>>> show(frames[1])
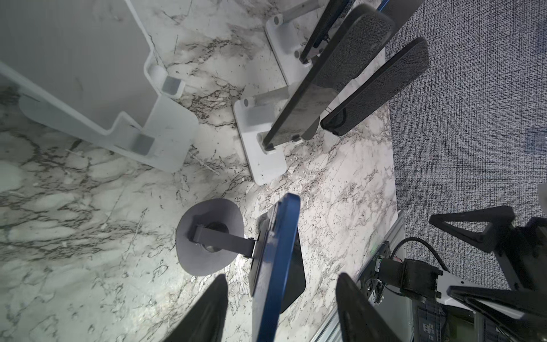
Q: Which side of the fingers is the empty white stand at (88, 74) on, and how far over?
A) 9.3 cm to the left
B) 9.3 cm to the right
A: A
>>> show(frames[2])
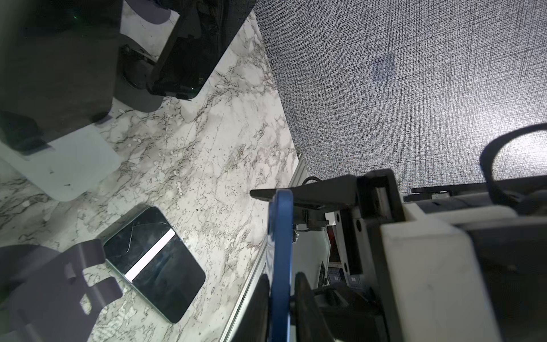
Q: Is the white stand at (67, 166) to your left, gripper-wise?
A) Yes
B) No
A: A
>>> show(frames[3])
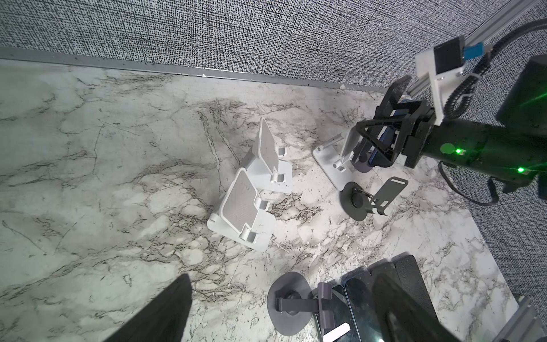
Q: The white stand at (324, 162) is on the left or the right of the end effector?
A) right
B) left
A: A
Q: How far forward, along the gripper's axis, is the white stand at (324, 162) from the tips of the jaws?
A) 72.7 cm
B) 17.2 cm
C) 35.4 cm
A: C
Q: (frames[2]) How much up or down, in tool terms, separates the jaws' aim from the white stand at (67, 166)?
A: 1.2 cm up
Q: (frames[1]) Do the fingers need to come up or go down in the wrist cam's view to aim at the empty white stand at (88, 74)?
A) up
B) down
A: A
